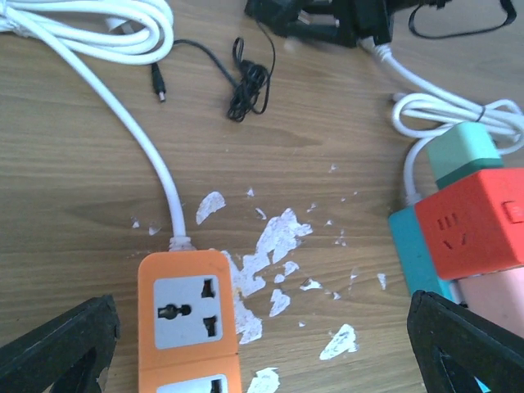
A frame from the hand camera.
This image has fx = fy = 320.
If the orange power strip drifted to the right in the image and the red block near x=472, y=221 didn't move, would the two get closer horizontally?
yes

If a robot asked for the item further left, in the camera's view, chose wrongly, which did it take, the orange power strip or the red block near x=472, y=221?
the red block

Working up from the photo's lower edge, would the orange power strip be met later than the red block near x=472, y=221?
no

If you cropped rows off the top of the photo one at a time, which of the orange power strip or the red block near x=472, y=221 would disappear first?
the red block

